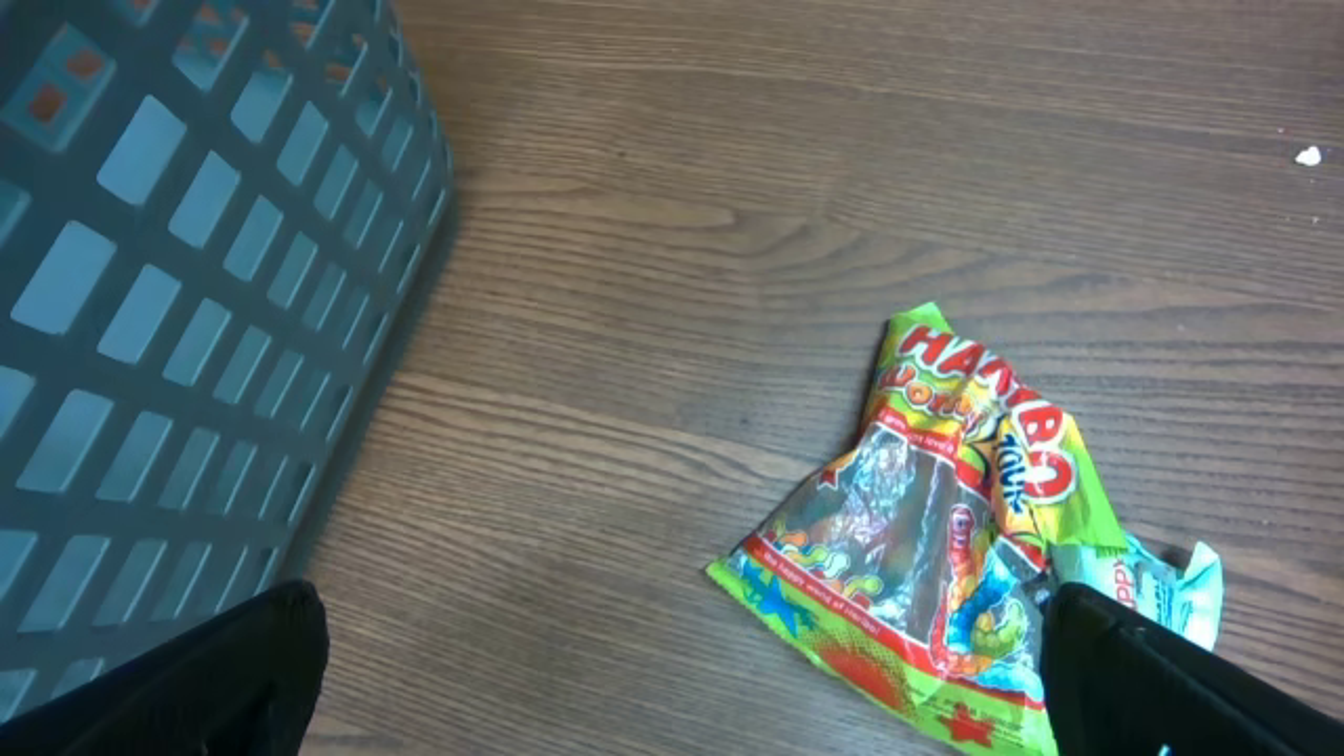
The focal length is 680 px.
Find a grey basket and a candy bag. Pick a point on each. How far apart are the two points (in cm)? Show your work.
Grey basket: at (225, 164), depth ≈ 19.6 cm
Candy bag: at (889, 570), depth ≈ 26.6 cm
Difference in the image plane ≈ 25.5 cm
Depth difference = 26.6 - 19.6 = 7.0 cm
Total distance = √(difference in the image plane² + depth difference²) = √(25.5² + 7.0²) = 26.4 cm
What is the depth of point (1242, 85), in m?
0.36
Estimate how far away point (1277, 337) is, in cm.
31.5
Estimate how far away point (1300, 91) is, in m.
0.35
